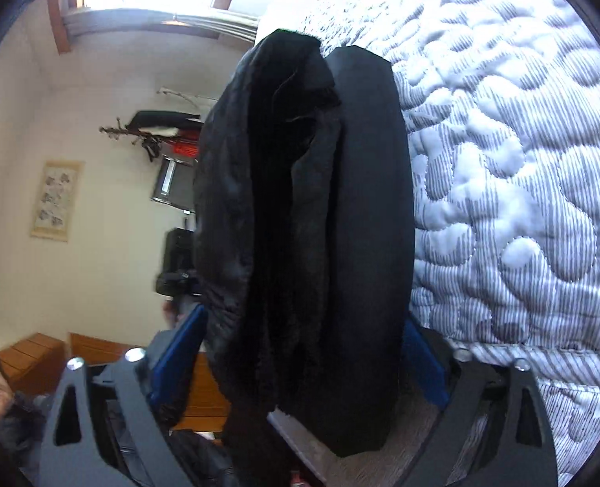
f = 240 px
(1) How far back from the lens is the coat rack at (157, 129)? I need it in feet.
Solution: That's 6.0 ft.
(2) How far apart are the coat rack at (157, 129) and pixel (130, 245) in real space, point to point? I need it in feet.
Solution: That's roughly 3.8 ft.
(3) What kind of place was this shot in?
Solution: A bedroom
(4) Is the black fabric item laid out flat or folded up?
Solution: Folded up
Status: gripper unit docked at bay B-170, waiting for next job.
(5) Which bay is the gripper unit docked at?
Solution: The gripper unit is docked at bay B-170.
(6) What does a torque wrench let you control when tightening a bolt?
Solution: How much torque is applied
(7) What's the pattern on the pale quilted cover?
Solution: Thin stripes with curvy stitching
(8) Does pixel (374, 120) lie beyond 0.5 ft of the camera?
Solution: No.
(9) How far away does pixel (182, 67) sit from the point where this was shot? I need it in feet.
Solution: Estimated at 6.1 ft.
